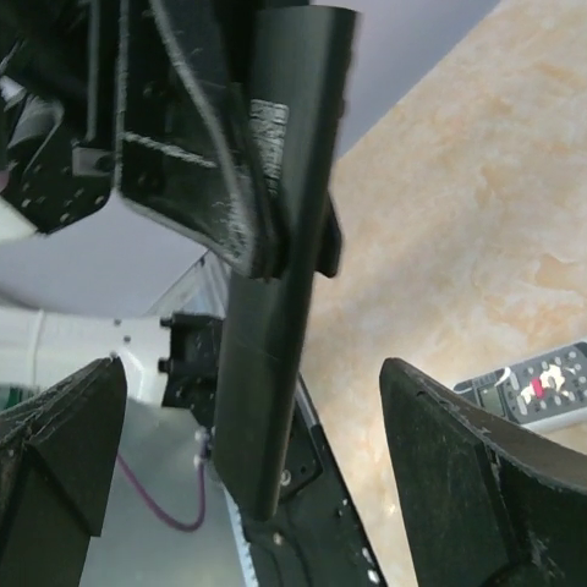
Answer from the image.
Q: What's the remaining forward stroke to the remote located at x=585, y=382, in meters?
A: 0.102 m
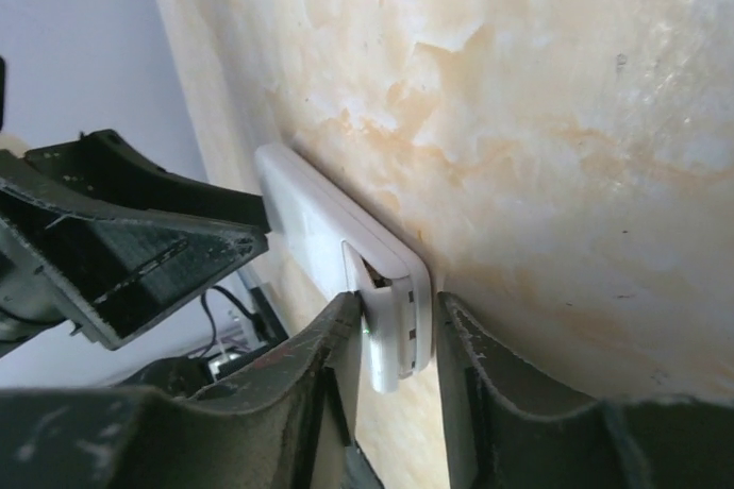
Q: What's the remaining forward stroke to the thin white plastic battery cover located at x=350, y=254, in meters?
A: 0.017 m
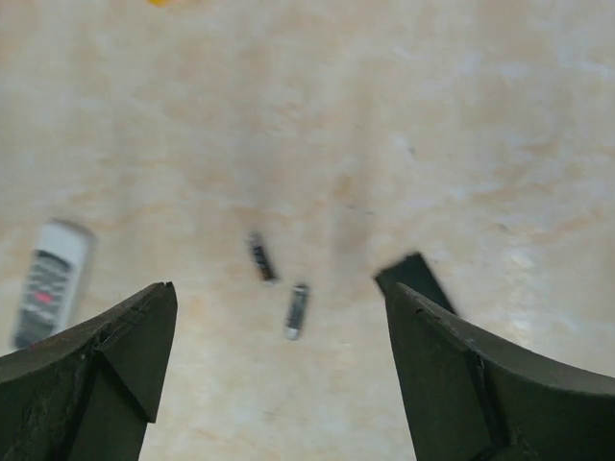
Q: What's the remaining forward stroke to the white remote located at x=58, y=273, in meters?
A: 0.135 m
